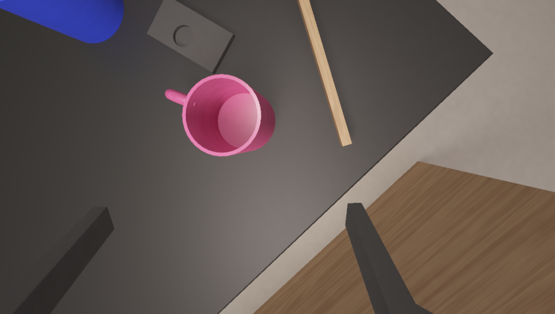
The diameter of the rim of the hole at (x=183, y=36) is 0.025m.
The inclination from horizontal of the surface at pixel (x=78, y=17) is 90°.
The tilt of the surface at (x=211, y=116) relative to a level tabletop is 90°.
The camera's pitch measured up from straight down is 8°.
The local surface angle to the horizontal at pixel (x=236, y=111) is 0°.
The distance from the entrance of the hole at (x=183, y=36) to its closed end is 0.005m.
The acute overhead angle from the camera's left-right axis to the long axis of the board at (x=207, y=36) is 31°.
